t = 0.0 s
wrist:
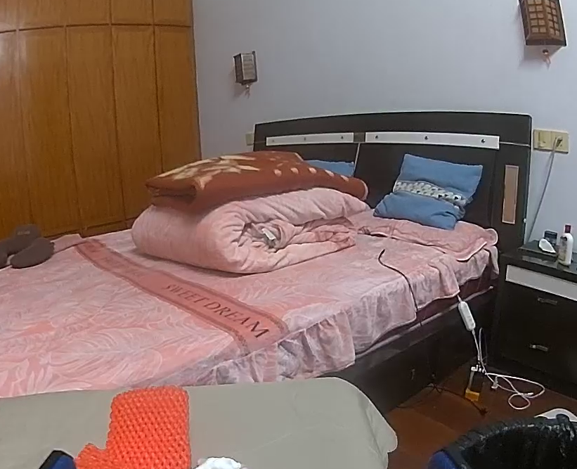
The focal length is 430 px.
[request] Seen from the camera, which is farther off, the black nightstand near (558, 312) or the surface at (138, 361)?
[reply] The black nightstand near (558, 312).
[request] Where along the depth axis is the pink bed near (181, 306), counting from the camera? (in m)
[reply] 1.07 m.
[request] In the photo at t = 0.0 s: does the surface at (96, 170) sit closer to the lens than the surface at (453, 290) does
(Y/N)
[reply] N.
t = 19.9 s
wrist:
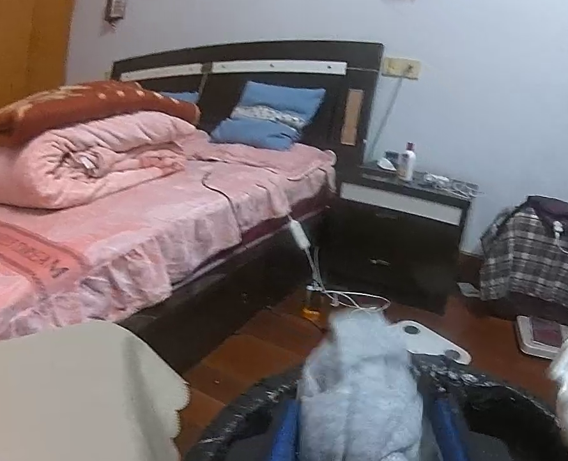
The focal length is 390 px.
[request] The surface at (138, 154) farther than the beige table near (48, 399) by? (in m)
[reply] 0.95 m.
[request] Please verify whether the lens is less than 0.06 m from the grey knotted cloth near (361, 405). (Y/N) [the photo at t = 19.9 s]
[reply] N.
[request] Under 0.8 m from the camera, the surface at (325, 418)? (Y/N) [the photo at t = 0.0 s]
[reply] Y.
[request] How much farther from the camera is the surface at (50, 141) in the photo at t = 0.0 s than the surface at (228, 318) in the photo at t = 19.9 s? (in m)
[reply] 1.67 m.
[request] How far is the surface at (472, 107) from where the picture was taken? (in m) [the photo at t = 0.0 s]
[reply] 1.87 m.
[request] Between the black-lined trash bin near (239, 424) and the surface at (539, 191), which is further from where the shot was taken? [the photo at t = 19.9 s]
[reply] The surface at (539, 191).
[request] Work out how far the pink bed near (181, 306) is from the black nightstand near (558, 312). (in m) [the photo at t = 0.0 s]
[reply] 1.28 m.
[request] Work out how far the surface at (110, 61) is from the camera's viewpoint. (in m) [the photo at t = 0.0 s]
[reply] 3.09 m.
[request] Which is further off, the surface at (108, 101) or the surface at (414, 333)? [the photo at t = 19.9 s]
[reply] The surface at (414, 333).
